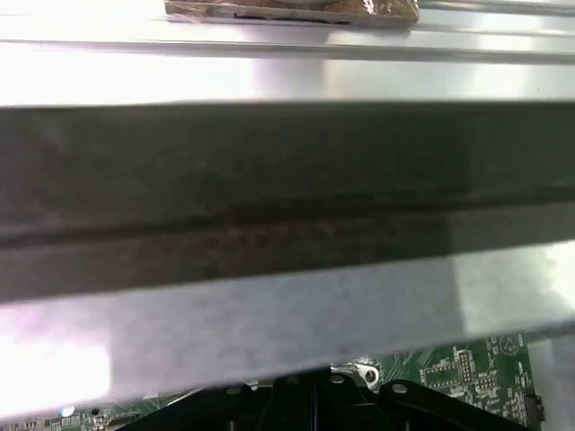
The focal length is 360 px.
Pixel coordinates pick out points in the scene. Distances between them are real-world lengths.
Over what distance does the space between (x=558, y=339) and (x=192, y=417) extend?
235 millimetres

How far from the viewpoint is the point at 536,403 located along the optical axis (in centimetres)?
19.0

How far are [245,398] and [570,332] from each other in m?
0.231

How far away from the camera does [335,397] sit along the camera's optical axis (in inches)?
3.61

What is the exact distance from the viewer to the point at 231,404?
88mm

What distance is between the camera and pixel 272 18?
0.712 feet

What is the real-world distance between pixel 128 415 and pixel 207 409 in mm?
90

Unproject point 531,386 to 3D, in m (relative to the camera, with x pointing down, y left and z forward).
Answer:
(0.092, -0.136, 0.195)

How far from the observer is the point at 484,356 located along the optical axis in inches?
7.52

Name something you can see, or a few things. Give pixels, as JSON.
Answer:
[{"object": "case wall", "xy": [287, 179]}]

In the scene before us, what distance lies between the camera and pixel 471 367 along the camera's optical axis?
0.619 feet

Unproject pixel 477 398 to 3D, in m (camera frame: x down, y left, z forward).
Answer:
(0.095, -0.102, 0.187)

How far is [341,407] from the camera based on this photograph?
0.086 m

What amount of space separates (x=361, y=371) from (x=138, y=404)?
10.4cm

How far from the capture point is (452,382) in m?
0.186
